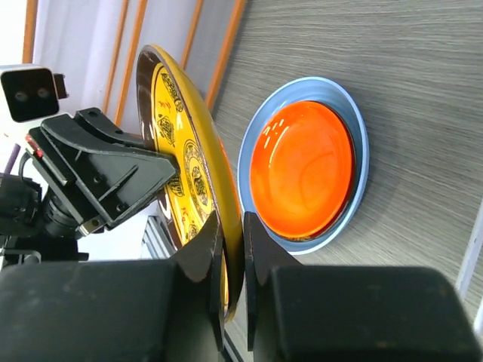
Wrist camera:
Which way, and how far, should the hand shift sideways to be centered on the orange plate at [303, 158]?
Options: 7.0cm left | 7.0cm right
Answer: 7.0cm right
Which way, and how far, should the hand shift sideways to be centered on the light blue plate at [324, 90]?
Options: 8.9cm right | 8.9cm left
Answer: 8.9cm right
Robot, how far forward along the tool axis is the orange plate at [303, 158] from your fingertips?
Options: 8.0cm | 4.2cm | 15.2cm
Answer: 15.2cm
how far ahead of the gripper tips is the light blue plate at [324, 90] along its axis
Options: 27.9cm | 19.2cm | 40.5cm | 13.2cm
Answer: 19.2cm
